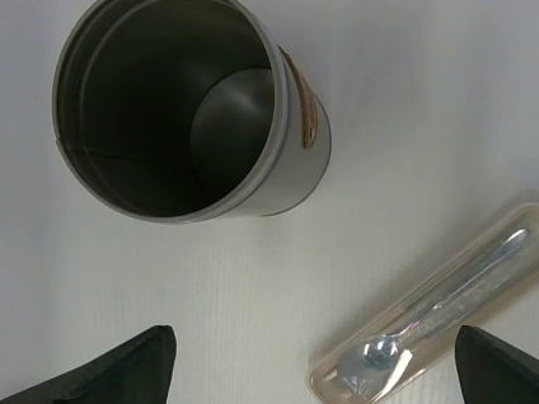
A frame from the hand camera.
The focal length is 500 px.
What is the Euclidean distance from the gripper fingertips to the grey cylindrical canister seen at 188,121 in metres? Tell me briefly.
Around 0.263 m, I'd say.
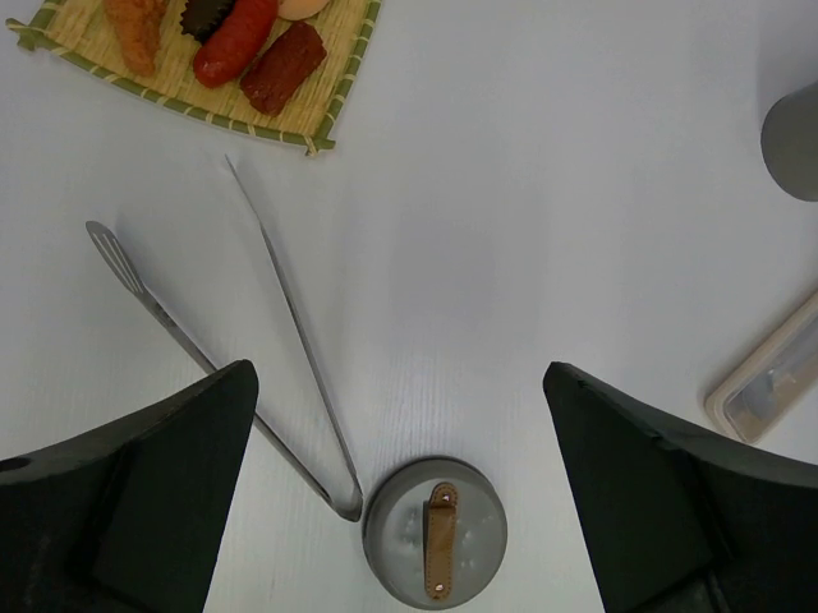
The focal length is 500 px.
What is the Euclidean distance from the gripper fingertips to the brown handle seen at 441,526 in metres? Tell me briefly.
Around 0.240 m, I'd say.
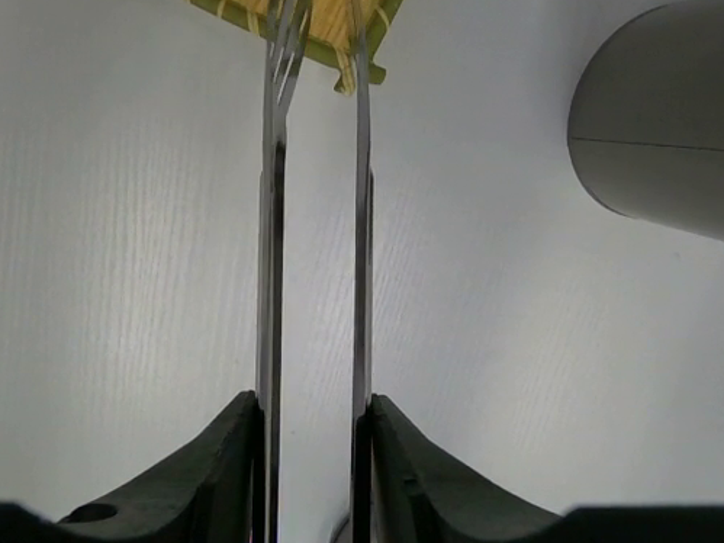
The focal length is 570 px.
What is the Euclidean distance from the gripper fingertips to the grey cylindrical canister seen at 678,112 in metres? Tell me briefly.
Around 0.185 m, I'd say.
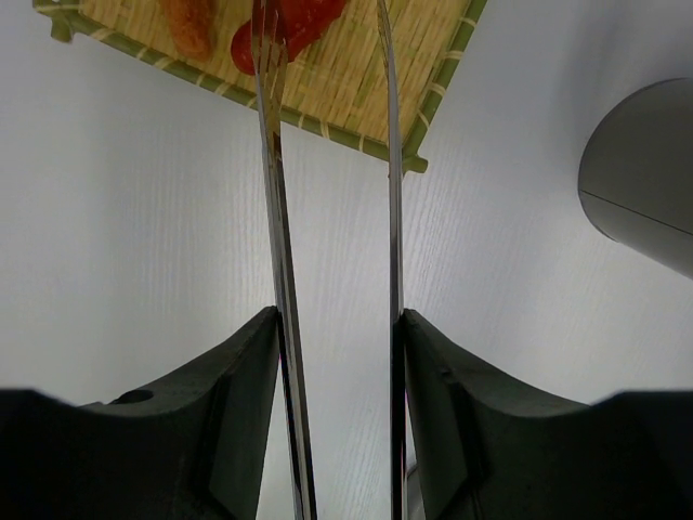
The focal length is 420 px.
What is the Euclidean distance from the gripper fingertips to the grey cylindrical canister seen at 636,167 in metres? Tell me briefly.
Around 0.184 m, I'd say.
